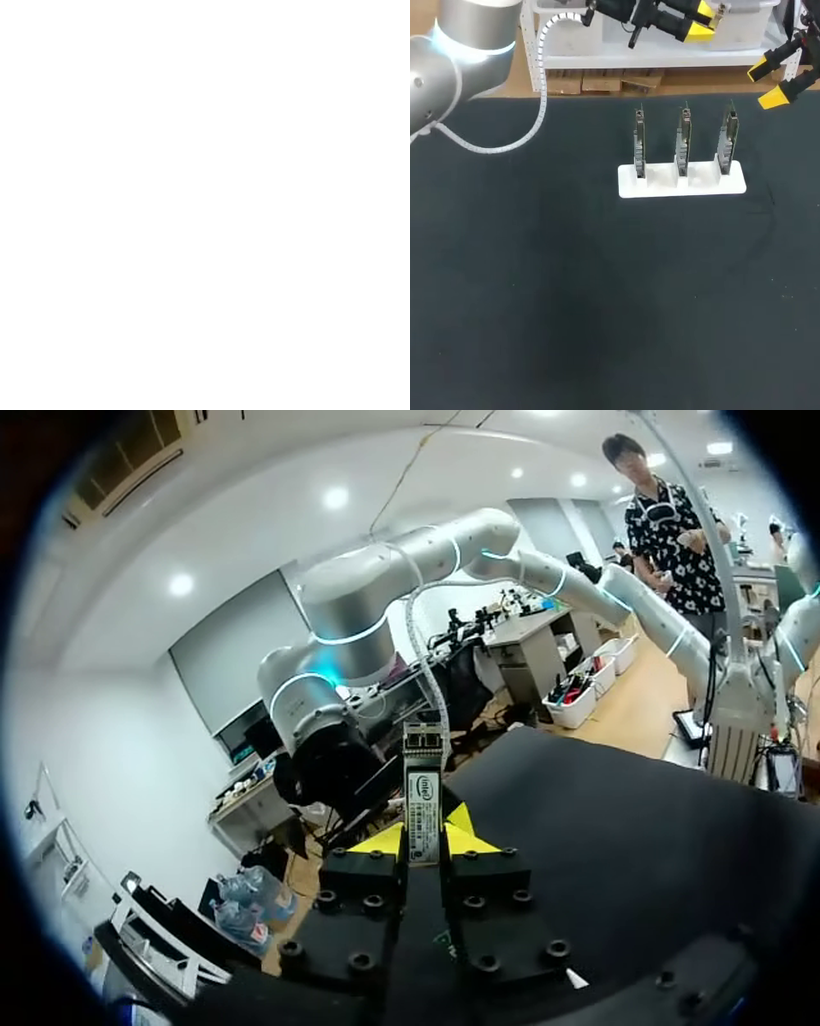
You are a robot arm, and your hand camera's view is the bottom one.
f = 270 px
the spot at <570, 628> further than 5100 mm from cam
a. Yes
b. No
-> b
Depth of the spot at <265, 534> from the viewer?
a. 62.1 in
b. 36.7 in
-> a
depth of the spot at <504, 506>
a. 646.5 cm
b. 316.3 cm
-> b
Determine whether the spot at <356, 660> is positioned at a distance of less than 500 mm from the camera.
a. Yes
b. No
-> a
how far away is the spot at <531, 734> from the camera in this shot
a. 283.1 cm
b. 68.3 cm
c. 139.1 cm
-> b
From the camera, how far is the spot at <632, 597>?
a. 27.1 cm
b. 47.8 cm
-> b
